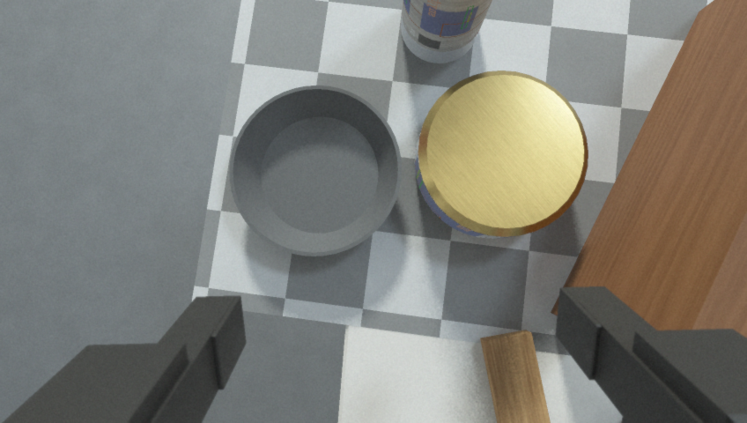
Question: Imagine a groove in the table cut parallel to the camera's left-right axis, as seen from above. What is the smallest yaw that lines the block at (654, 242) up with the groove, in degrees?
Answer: approximately 62°

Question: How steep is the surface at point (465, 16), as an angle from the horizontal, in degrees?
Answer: approximately 90°

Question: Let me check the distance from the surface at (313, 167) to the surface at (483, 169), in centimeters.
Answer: approximately 9 cm

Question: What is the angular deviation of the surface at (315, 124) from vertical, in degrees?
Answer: approximately 90°

